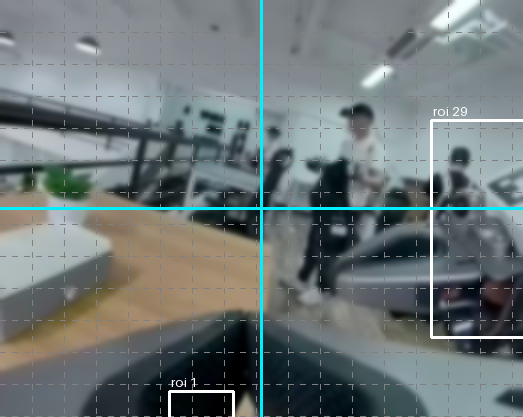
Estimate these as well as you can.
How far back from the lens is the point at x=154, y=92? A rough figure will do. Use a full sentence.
The scene depth at the point at x=154, y=92 is 514 cm.
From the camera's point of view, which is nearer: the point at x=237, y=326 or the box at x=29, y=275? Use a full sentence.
From the camera's viewpoint, the closer of the point at x=237, y=326 and the box at x=29, y=275 is the point at x=237, y=326.
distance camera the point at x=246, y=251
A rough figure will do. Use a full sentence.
From where the picture was taken, the point at x=246, y=251 is about 93 cm away.
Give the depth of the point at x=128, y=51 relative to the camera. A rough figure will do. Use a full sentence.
In camera coordinates, the point at x=128, y=51 has a depth of 488 cm.
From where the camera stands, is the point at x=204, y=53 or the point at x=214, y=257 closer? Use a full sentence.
Of the point at x=214, y=257 and the point at x=204, y=53, the one nearer the lens is the point at x=214, y=257.
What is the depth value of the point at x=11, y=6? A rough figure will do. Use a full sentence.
The estimated depth of the point at x=11, y=6 from the camera is 381 cm.
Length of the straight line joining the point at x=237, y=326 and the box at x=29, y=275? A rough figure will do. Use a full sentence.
The distance from the point at x=237, y=326 to the box at x=29, y=275 is 39 cm.
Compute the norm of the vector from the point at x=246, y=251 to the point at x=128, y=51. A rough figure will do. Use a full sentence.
The distance separating the point at x=246, y=251 and the point at x=128, y=51 is roughly 581 cm.
